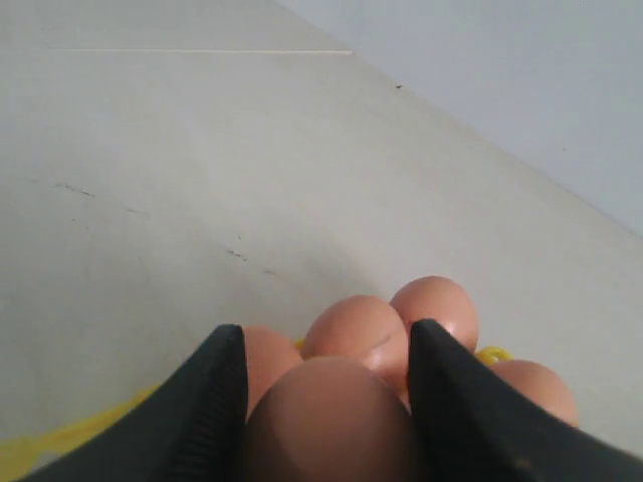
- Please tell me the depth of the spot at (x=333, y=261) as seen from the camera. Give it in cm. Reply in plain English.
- The camera sees the spot at (x=333, y=261) at a depth of 33.4 cm.
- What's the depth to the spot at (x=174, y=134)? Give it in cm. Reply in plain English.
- The spot at (x=174, y=134) lies at roughly 42.7 cm from the camera.
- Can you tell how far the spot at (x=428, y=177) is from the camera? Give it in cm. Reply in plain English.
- The estimated depth of the spot at (x=428, y=177) from the camera is 45.9 cm.
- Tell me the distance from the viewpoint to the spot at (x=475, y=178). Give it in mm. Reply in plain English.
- Relative to the camera, the spot at (x=475, y=178) sits at a depth of 476 mm.
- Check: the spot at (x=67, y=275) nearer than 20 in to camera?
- Yep
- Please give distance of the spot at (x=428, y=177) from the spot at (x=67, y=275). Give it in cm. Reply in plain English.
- A straight line from the spot at (x=428, y=177) to the spot at (x=67, y=275) would be 31.0 cm long.
